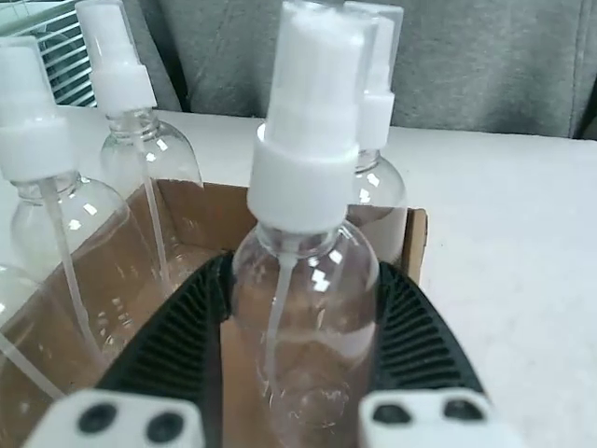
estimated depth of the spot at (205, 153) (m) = 0.402
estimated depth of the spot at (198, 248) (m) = 0.271
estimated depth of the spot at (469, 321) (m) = 0.227
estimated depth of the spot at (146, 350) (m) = 0.093
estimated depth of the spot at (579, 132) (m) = 0.389
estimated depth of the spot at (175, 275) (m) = 0.256
